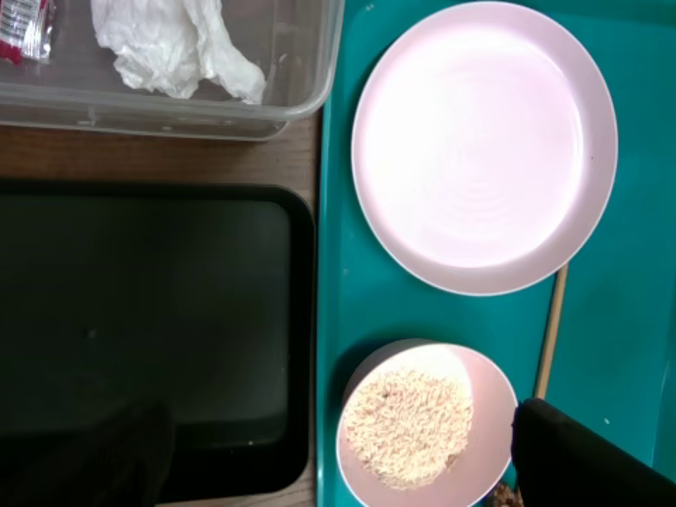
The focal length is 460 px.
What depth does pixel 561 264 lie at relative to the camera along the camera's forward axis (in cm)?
31.5

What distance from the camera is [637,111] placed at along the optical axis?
1.085 ft

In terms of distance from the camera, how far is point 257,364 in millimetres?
304

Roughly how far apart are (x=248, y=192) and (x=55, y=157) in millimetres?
113

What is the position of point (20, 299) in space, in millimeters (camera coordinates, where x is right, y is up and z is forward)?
(-188, -27, 272)

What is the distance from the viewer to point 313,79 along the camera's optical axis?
19.3 cm

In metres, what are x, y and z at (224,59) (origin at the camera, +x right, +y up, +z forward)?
(-0.057, 0.098, 0.232)

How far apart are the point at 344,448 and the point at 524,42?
0.294 meters

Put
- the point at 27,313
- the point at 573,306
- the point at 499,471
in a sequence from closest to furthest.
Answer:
the point at 27,313 < the point at 499,471 < the point at 573,306

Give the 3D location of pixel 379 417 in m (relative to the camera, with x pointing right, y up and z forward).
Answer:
(0.028, -0.110, 0.306)

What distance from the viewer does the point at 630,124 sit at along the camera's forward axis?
331 millimetres

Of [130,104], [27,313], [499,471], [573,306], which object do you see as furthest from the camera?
[573,306]

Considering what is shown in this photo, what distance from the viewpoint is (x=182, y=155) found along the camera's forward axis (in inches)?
11.08

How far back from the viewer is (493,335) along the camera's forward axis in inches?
13.10

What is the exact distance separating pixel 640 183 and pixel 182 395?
0.362 meters

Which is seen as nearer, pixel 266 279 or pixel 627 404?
pixel 266 279

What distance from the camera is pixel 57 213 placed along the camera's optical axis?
27.0 centimetres

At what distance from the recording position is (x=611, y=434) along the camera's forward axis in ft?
1.197

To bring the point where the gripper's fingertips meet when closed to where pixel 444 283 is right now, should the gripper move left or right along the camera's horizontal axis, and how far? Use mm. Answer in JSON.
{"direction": "right", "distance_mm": 70}

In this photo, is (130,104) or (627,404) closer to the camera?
(130,104)

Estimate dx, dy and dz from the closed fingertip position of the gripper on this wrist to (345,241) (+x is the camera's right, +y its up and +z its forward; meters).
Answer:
(0.005, 0.042, 0.209)

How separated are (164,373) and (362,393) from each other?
12.9 centimetres

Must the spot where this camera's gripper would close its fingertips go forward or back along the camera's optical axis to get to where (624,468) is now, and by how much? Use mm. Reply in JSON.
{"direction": "back", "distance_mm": 32}

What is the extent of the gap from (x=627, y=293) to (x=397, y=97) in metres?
0.235

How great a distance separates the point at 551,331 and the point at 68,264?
0.332 metres

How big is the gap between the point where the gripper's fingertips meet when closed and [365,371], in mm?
202

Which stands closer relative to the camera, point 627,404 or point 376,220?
point 376,220
